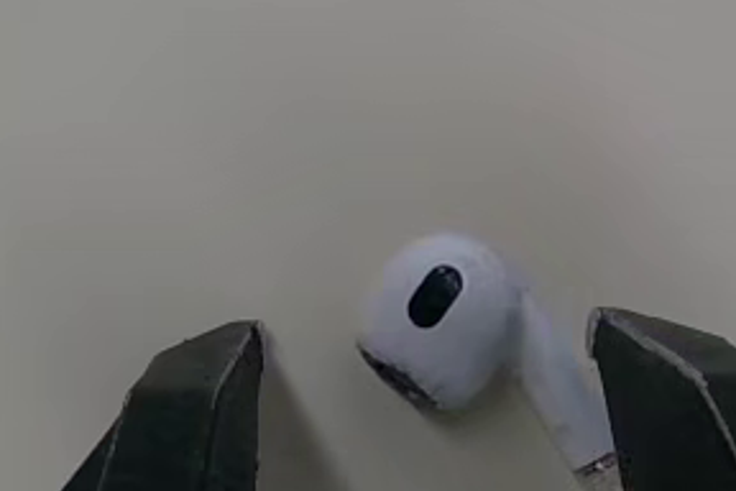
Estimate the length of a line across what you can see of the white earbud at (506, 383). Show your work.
Physical size ≈ 3.1 cm
Endpoints: (387, 264), (595, 471)
Apparent size = √((595 − 387)² + (471 − 264)²) = 293 px
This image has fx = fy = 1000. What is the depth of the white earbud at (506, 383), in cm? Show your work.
Depth = focal length × physical size ÷ apparent size = 1000 × 3.1 ÷ 293 = 10.6 cm
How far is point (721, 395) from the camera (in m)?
0.073
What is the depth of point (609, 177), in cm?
11.4
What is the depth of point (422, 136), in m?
0.111
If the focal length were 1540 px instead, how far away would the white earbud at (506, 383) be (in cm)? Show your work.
Depth = focal length × physical size ÷ apparent size = 1540 × 3.1 ÷ 293 = 16.3 cm
